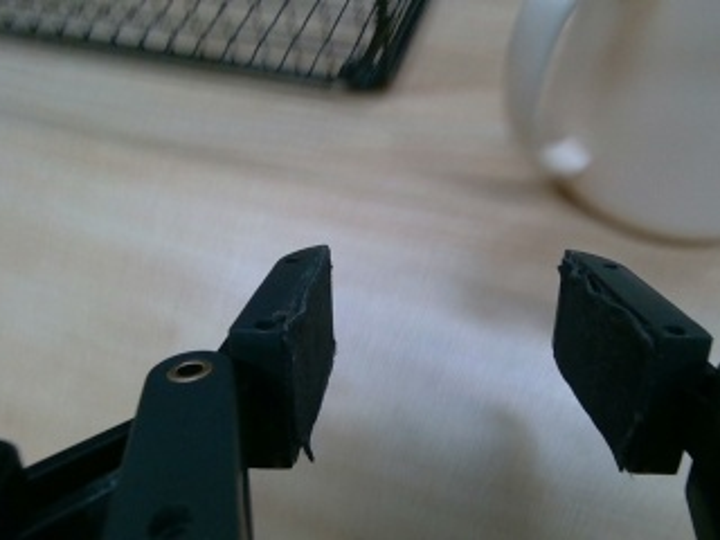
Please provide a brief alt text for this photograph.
Open black robotic gripper above a pale wooden surface
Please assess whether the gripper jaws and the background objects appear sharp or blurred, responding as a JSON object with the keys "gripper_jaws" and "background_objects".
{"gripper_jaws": "sharp", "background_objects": "blurred"}
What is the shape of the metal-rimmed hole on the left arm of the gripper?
Round
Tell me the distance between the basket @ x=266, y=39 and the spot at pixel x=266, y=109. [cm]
4.4 centimetres
